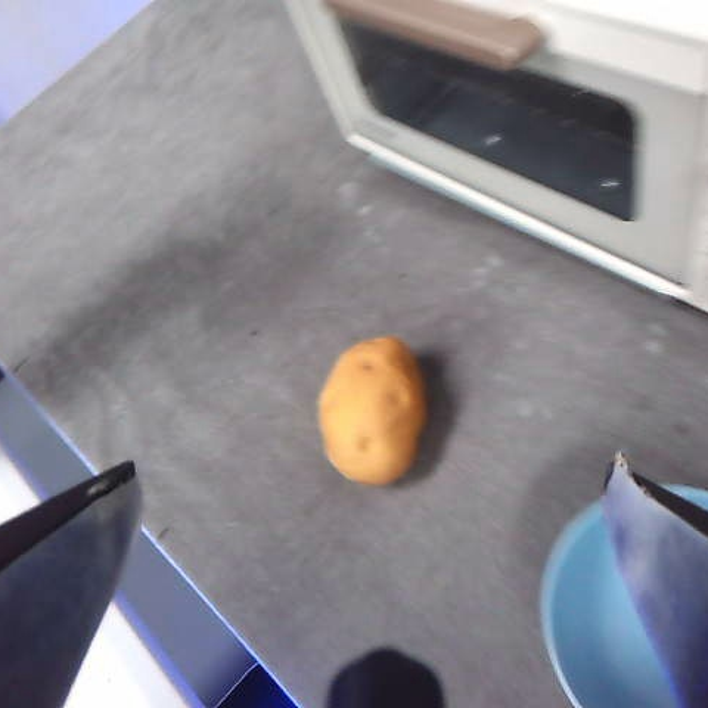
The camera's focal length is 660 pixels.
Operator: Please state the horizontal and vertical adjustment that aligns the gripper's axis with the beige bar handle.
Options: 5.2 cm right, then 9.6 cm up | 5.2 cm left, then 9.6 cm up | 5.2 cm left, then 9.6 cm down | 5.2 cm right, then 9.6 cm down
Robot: 5.2 cm right, then 9.6 cm up
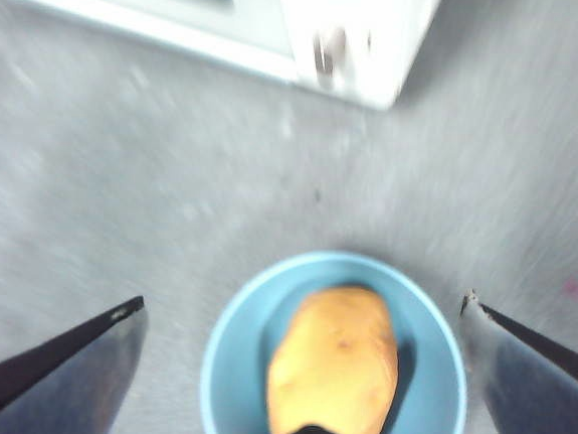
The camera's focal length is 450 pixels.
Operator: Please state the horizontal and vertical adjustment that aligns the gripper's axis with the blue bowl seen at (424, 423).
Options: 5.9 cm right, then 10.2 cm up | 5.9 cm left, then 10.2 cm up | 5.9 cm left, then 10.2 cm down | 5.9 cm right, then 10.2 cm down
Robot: 5.9 cm right, then 10.2 cm down
